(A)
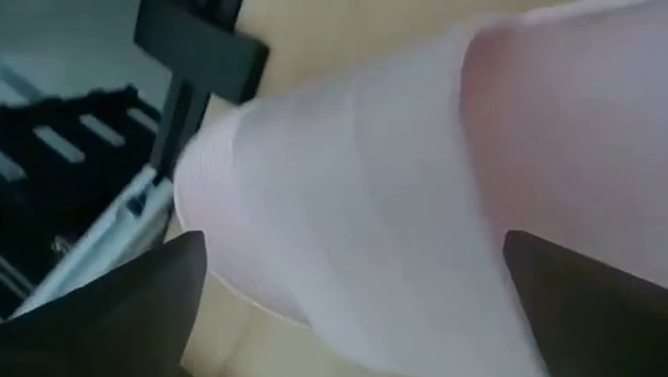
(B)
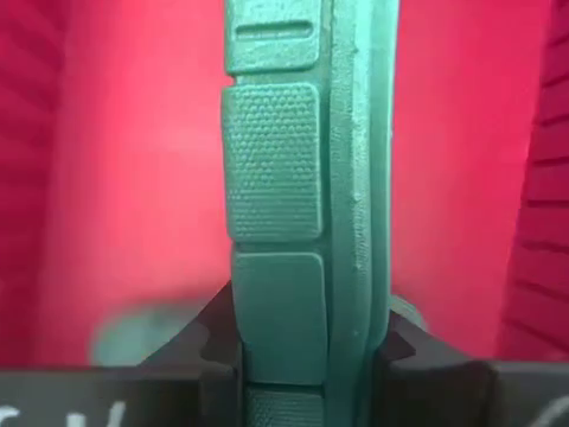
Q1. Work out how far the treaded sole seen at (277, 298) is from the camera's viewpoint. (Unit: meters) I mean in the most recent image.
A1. It's about 0.07 m away.

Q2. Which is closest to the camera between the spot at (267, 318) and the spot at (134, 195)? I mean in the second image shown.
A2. The spot at (267, 318) is the nearer one.

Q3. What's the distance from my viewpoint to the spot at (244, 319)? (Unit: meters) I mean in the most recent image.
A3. It's 0.07 m away.

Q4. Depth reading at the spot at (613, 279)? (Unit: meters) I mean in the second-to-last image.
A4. About 0.08 m.

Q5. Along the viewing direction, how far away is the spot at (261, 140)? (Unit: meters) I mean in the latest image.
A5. Somewhere near 0.07 m.

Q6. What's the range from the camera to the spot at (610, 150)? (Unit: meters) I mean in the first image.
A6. It's roughly 0.12 m from the lens.

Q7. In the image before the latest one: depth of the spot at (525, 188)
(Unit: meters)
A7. Estimated at 0.13 m.

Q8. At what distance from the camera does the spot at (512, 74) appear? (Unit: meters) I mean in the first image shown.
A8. About 0.12 m.

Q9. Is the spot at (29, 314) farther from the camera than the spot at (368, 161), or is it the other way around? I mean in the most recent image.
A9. That would be the spot at (29, 314).

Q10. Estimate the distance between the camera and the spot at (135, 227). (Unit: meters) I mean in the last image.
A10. The spot at (135, 227) sits about 0.31 m away.

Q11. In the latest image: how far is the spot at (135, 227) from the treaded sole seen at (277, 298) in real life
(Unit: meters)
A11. About 0.27 m.

